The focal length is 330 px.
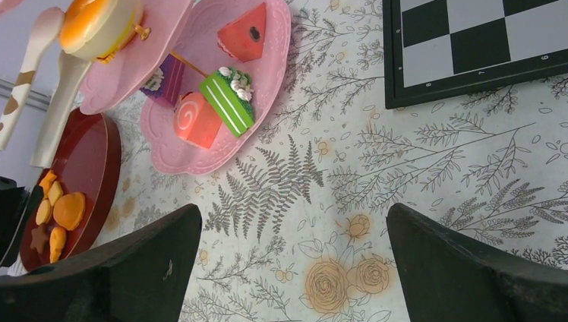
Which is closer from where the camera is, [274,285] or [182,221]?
[182,221]

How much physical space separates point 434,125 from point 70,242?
1.881 ft

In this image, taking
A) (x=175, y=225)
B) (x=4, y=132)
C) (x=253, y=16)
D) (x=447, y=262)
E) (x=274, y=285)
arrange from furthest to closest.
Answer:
1. (x=253, y=16)
2. (x=274, y=285)
3. (x=4, y=132)
4. (x=175, y=225)
5. (x=447, y=262)

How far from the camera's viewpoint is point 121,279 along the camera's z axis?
83 mm

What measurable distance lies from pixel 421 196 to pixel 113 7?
0.884 feet

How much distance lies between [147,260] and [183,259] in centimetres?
3.1

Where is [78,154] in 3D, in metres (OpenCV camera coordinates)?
(-0.387, -0.012, 0.629)

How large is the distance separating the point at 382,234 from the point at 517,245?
0.088 m

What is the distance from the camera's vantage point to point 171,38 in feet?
0.902

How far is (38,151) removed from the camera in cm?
25.9

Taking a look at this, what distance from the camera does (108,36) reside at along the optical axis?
0.850 feet

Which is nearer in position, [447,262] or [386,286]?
[447,262]

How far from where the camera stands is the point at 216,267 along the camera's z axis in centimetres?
34.4

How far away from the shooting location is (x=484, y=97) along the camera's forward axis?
0.237 meters

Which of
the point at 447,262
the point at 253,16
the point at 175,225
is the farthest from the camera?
the point at 253,16

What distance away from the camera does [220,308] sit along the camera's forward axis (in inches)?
12.80

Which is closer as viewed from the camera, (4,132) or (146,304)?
(146,304)

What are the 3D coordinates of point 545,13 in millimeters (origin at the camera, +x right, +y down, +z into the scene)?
(172, -97, 210)

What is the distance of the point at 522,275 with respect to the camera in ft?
0.212

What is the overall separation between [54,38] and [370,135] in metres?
0.263

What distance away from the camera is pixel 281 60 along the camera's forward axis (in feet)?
1.172

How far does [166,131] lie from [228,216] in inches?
6.92

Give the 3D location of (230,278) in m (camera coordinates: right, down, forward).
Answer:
(-0.054, 0.118, 0.329)
